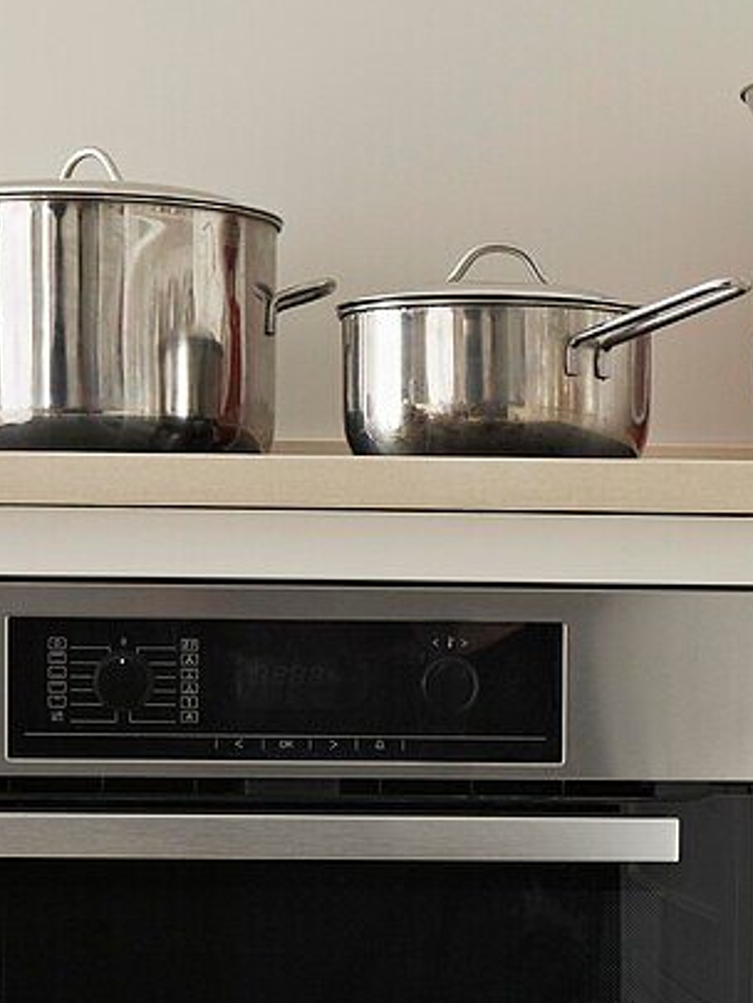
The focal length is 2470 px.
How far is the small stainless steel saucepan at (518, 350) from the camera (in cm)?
179.3
